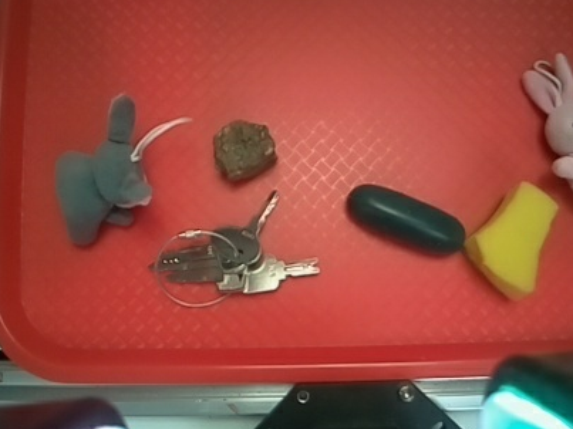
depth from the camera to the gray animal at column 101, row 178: 26.1 cm
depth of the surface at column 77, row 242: 28.1 cm
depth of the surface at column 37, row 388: 28.0 cm
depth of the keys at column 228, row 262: 28.2 cm
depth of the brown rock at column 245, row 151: 27.3 cm
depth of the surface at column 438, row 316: 27.5 cm
